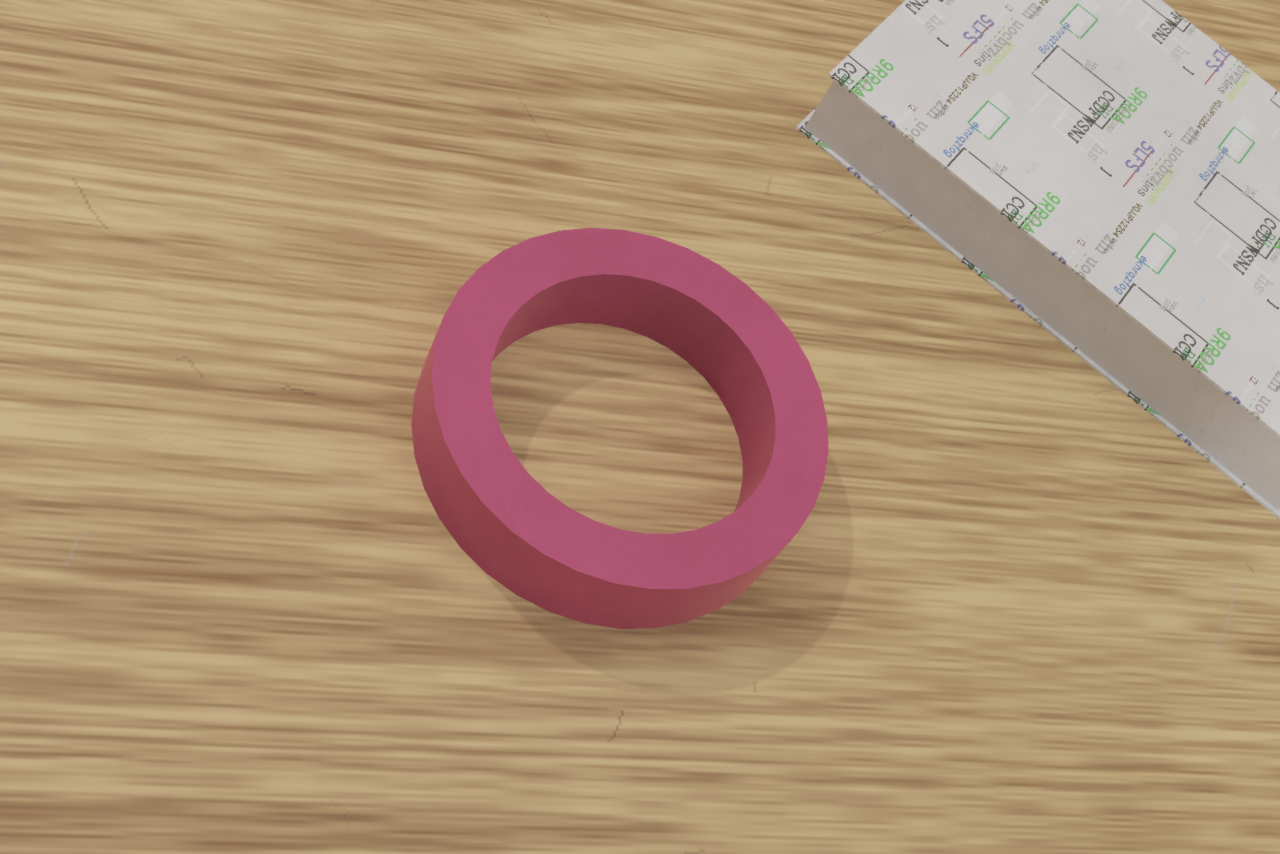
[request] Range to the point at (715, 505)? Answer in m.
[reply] 0.480
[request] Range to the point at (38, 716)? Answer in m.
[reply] 0.397
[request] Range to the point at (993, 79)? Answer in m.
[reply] 0.558
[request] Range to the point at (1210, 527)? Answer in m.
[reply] 0.531
